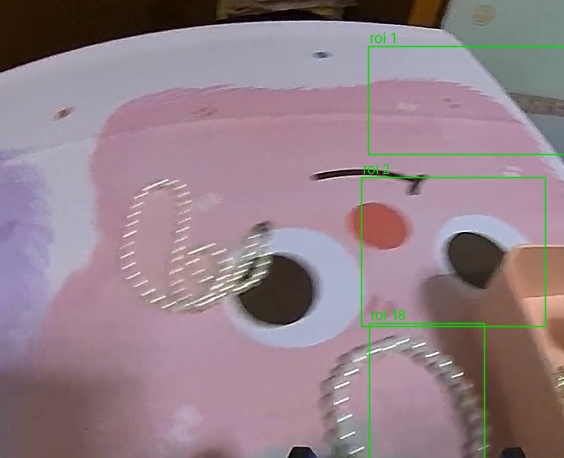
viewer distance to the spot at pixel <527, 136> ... 0.326 metres
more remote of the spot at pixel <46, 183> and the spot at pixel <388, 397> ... the spot at pixel <46, 183>
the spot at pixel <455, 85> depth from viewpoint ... 0.366 metres
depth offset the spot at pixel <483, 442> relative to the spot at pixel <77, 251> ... -0.069 metres
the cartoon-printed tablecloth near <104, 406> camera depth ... 0.177 metres
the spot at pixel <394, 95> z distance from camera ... 0.341 metres
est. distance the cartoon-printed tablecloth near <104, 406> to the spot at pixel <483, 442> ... 0.164 metres
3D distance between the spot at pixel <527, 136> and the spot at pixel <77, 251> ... 0.324 metres
